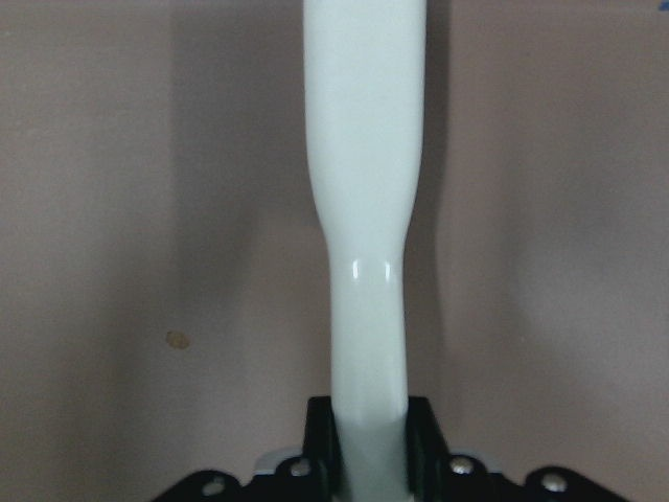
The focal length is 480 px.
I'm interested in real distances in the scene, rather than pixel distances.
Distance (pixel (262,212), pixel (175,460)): 0.119 metres
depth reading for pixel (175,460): 0.219 metres
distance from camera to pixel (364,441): 0.139 metres
